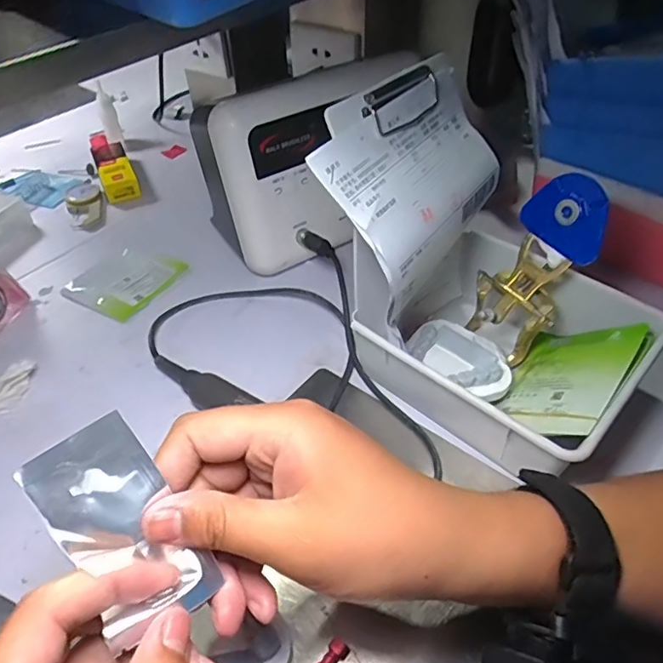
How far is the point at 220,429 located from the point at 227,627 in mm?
80

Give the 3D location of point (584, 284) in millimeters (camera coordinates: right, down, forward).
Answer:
(185, -34, 399)

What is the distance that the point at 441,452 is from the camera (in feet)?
1.24

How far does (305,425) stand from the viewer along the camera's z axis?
23.0 cm

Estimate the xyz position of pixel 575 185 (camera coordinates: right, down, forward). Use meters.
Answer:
(0.164, -0.099, 0.366)

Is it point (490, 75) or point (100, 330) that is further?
point (490, 75)

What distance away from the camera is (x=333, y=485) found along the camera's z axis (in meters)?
0.22

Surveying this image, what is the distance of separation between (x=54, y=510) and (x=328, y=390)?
0.23 meters

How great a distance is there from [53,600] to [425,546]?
0.451ft

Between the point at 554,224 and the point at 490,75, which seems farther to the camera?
the point at 490,75

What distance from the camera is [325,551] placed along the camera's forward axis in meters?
0.21

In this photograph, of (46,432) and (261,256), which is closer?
(46,432)

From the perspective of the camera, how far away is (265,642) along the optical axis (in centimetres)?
27.9

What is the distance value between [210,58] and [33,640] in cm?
65.3

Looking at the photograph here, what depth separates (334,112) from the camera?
30.7cm

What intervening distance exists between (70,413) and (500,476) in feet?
1.02

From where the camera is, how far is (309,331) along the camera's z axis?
45.3 centimetres

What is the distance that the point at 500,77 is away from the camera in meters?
0.51

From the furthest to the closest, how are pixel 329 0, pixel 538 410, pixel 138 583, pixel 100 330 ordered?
pixel 329 0 > pixel 100 330 > pixel 538 410 > pixel 138 583

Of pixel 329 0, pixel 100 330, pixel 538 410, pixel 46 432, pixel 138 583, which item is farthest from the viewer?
pixel 329 0

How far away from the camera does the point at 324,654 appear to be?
28.8cm

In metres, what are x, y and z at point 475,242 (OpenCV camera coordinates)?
(0.119, -0.074, 0.452)

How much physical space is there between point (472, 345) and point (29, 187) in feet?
1.70
